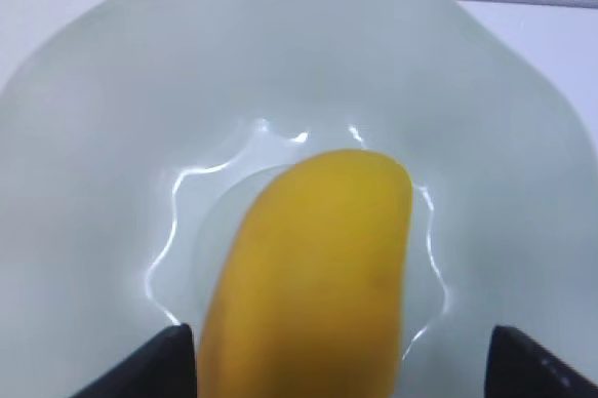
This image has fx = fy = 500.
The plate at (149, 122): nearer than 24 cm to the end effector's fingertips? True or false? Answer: true
